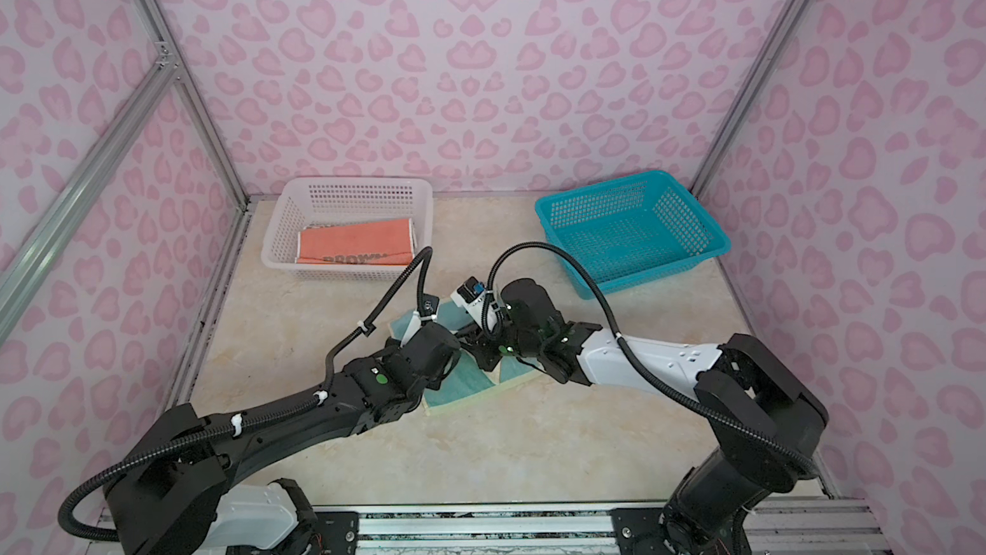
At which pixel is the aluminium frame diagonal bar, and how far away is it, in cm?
(162, 70), 90.8 cm
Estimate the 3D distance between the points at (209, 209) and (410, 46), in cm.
61.0
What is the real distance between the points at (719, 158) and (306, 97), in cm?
97.9
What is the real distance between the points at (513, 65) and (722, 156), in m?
0.568
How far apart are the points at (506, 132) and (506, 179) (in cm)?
14.2
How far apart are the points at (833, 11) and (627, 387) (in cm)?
77.1
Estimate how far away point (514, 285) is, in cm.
73.8
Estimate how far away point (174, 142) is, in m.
0.988
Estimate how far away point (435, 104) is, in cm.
106.7
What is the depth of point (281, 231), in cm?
104.7
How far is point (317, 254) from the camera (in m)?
1.051
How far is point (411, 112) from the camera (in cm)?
108.2
